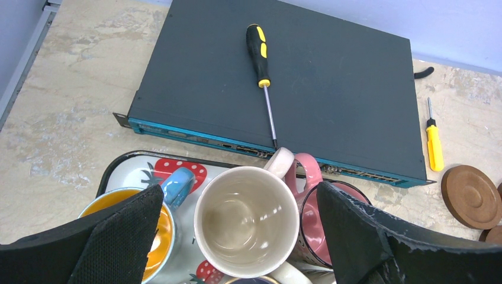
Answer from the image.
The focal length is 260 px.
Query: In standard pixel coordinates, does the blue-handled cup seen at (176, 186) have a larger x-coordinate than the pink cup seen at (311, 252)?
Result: no
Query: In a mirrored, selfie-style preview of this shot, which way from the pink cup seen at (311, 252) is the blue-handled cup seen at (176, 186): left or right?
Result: right
